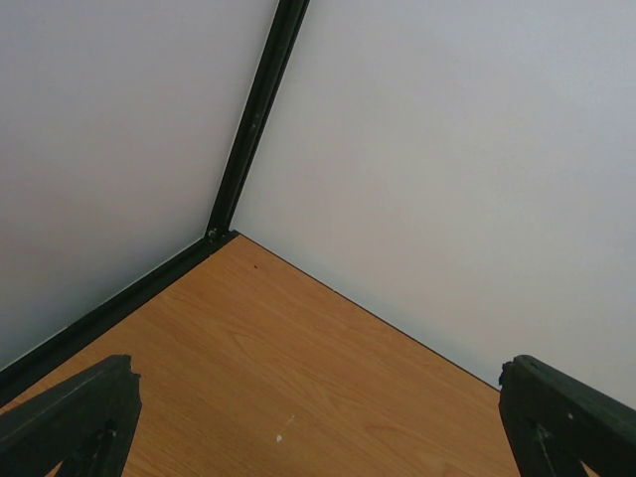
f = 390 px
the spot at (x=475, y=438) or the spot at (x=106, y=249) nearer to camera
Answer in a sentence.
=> The spot at (x=106, y=249) sits closer.
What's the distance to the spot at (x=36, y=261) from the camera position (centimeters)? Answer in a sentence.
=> The camera is 36.2 centimeters from the spot at (x=36, y=261).
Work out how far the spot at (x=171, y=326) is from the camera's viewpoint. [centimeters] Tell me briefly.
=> About 46.6 centimeters from the camera.
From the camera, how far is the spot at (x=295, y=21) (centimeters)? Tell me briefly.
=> Approximately 52.5 centimeters.
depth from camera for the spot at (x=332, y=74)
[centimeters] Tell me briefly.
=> Around 55.1 centimeters.
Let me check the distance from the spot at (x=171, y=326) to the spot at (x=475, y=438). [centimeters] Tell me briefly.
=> ~42.9 centimeters
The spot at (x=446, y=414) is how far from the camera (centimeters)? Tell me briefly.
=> About 53.7 centimeters.
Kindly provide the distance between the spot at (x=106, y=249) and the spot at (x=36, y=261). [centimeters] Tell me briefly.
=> roughly 9.5 centimeters
